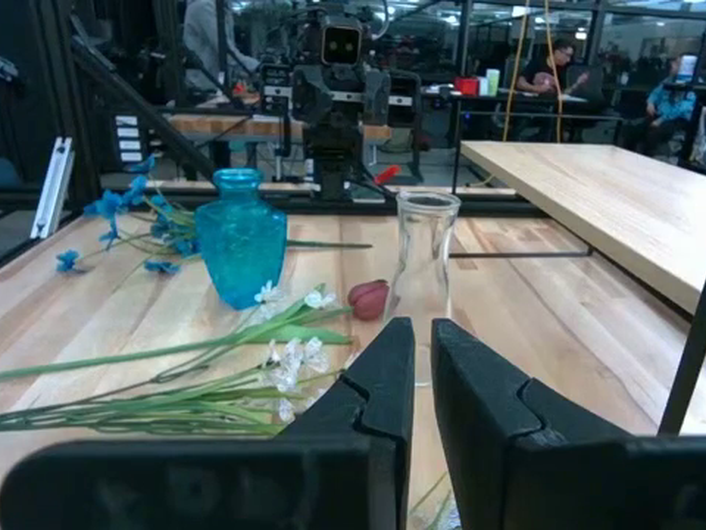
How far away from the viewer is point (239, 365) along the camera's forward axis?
39.1 cm

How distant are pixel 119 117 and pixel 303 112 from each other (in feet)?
4.826

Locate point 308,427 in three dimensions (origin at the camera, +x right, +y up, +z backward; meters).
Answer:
(-0.006, -0.021, -0.061)

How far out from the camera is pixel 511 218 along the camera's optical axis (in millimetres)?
763

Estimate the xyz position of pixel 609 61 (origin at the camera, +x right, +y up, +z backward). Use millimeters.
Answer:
(2111, 1676, -3727)

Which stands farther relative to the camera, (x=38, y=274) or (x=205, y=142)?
(x=205, y=142)

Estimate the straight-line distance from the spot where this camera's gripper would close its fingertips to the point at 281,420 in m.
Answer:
0.248

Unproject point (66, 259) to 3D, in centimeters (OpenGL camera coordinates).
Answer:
(-30.9, 0.6, -53.6)

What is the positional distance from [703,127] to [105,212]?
3.858m

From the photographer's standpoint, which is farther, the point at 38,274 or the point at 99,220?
the point at 99,220

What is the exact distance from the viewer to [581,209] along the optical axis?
309mm

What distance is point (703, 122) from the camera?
3.119 meters

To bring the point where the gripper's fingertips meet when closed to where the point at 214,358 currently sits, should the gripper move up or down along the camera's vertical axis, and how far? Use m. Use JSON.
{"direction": "down", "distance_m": 0.059}

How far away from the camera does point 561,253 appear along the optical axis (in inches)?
24.62

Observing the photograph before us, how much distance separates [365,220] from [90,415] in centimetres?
47.7

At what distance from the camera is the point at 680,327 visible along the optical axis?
17.74 inches

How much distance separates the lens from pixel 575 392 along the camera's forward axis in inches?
14.18

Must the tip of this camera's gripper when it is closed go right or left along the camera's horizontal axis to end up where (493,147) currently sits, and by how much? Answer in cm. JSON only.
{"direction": "right", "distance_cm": 13.9}

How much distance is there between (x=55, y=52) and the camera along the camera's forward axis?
642 mm

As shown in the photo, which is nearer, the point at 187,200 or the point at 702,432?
the point at 702,432

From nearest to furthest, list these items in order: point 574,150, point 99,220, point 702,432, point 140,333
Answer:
1. point 702,432
2. point 140,333
3. point 574,150
4. point 99,220

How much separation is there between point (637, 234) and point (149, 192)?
53.1cm

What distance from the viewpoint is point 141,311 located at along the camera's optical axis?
0.469 metres

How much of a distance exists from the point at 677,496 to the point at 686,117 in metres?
4.046

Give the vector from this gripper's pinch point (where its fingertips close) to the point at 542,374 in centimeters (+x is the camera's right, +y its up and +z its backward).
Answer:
(13.8, -7.3, -27.4)

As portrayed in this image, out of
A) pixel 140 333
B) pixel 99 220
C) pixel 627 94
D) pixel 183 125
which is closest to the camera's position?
pixel 140 333

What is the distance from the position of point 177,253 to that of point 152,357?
0.220 metres
